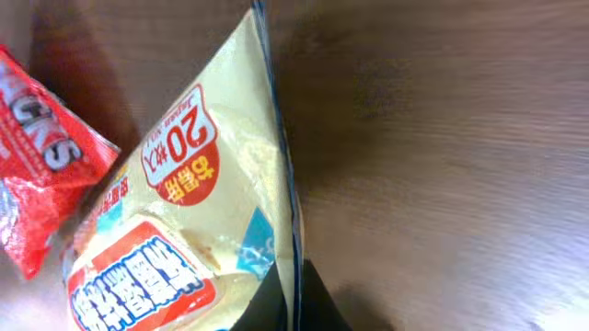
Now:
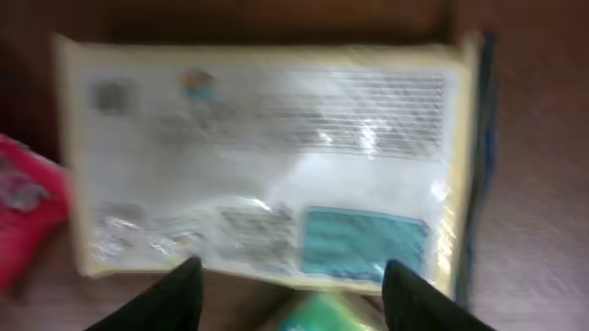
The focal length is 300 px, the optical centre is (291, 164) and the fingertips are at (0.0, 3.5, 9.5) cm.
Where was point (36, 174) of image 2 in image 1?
[70, 130]
